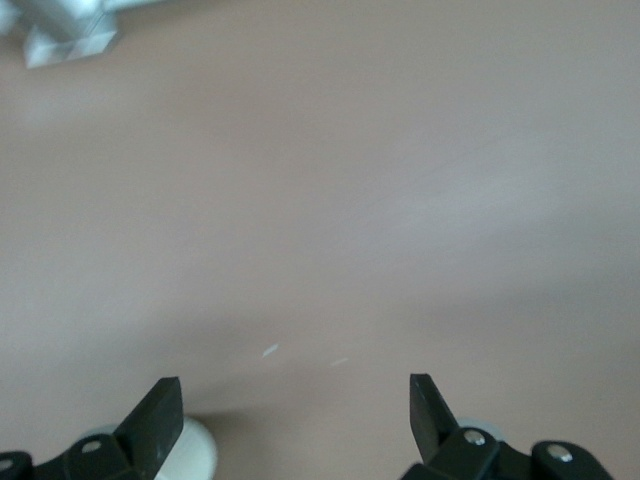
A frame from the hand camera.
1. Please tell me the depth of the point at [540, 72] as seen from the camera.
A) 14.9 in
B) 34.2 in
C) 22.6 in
A
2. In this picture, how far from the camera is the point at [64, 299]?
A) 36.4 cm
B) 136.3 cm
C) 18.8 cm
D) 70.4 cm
A
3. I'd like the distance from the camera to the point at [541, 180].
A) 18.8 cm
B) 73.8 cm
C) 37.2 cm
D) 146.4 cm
C
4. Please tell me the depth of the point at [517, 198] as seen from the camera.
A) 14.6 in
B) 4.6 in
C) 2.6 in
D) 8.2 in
A
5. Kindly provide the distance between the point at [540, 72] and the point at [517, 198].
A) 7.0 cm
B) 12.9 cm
B
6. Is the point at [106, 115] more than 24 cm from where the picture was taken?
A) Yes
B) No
A
